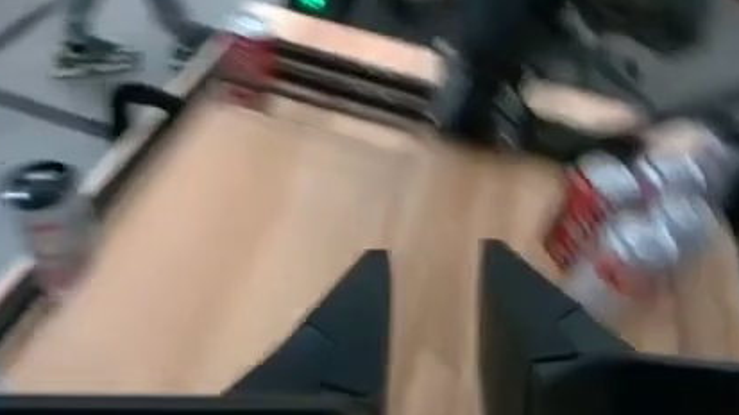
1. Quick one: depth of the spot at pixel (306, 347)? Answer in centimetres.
Approx. 6.9 centimetres.
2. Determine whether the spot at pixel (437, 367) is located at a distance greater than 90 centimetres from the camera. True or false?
False.
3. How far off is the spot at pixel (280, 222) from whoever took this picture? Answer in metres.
Approx. 0.465 metres.
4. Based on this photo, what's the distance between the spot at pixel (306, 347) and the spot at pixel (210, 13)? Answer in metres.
Approx. 2.579 metres.
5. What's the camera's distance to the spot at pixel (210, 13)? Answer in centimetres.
Approx. 241.1 centimetres.
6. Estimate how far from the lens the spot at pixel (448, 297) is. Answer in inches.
Approx. 24.6 inches.
